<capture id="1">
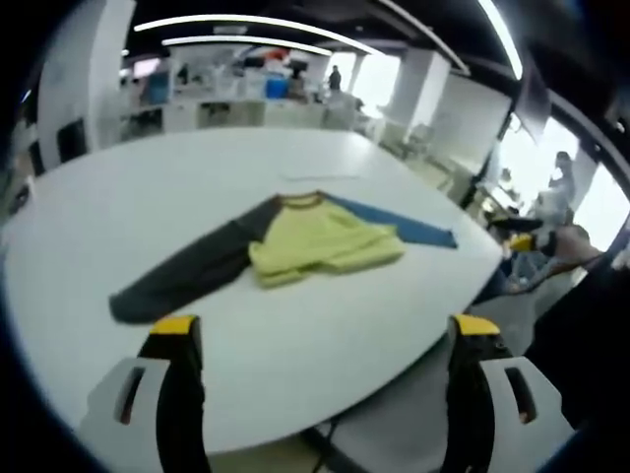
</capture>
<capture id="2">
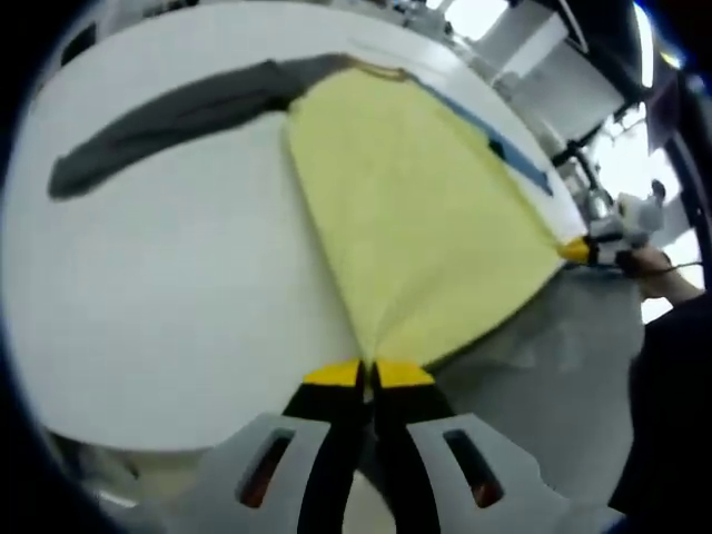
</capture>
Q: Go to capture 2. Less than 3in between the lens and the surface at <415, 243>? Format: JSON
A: {"value": false}
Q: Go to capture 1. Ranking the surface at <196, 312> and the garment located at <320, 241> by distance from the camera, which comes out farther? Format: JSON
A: {"value": "garment located at <320, 241>"}
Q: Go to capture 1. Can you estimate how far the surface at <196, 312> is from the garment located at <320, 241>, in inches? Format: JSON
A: {"value_in": 11.2}
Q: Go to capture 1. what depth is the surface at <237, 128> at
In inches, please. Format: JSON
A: {"value_in": 36.8}
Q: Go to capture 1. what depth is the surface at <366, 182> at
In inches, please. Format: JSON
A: {"value_in": 29.4}
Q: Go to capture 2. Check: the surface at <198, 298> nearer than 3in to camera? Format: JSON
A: {"value": false}
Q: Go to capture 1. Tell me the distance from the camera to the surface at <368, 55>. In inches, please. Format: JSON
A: {"value_in": 167.2}
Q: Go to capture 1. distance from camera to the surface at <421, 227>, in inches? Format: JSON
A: {"value_in": 23.9}
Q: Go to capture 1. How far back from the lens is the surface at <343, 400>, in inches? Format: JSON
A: {"value_in": 8.7}
